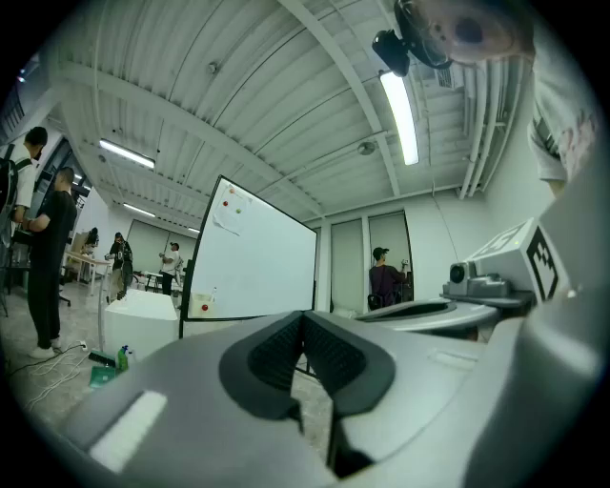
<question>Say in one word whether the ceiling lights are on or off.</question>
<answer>On</answer>
<question>camera to the spot at pixel (177, 214) distance pls
I need it in m. Digits only.</question>
<answer>3.48</answer>
<question>Find the depth of the spot at pixel (405, 130). I need it in m. Digits only.</question>
<answer>1.00</answer>
<question>How far away from the viewer does the whiteboard at (256, 257) sit in m? Digits only.</question>
<answer>0.95</answer>
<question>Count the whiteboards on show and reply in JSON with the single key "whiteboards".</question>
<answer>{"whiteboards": 1}</answer>
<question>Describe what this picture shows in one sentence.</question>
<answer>A fisheye view past dark gripper fingers shows a room with a ribbed white ceiling, a framed board, and several people standing around.</answer>
